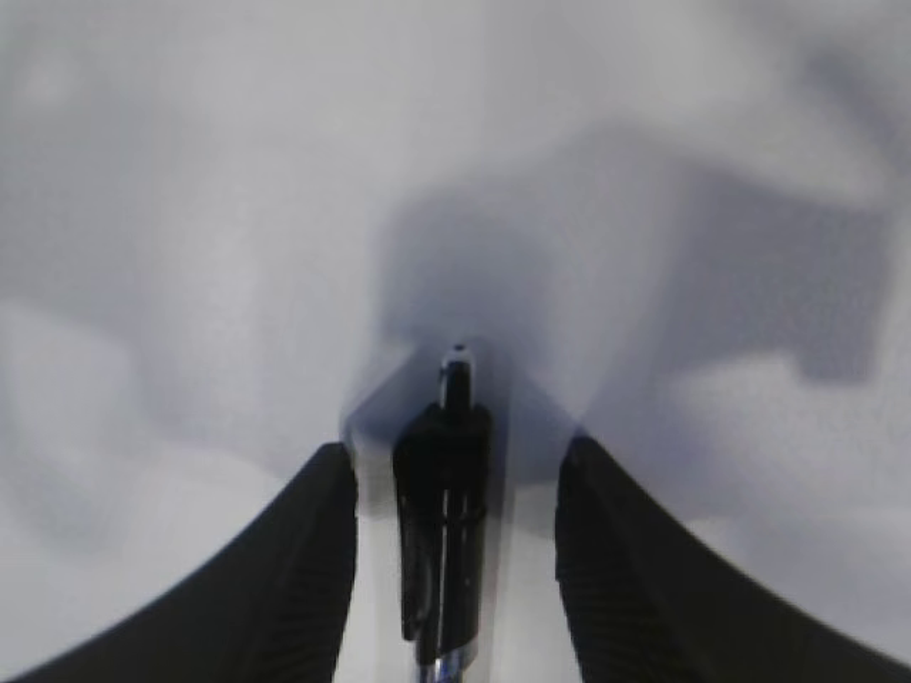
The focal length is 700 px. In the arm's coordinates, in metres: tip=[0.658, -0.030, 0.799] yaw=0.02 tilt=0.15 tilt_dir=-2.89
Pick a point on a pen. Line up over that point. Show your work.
Pen: pixel (444, 534)
Where the gripper would land: (450, 460)
Gap right in the picture ≈ 0.000 m
Gap up in the picture ≈ -0.009 m
Picture right, in the arm's axes = (cos(yaw), sin(yaw)) = (cos(0.02), sin(0.02)) = (1.000, 0.020)
Picture up, in the arm's axes = (-sin(yaw), cos(yaw)) = (-0.020, 1.000)
Move = gap right × picture right + gap up × picture up = 0.000 × (1.000, 0.020) + (-0.009) × (-0.020, 1.000) = (0.000, -0.009) m
New position = tip + move = (0.658, -0.030) + (0.000, -0.009) = (0.658, -0.039) m
Length of the move = √(0.000² + (-0.009)²) = 0.009 m
Already lined up (within 0.02 m)? 0.009 < 0.02, so yes
